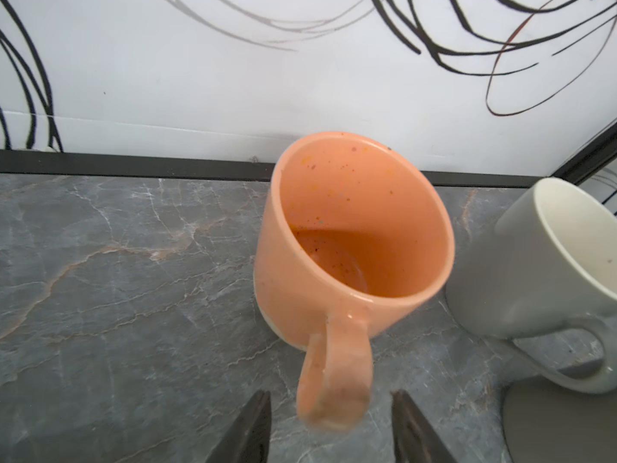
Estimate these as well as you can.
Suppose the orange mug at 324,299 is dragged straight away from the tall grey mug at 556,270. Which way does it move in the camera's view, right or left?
left
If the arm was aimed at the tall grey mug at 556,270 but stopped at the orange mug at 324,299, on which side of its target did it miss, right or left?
left
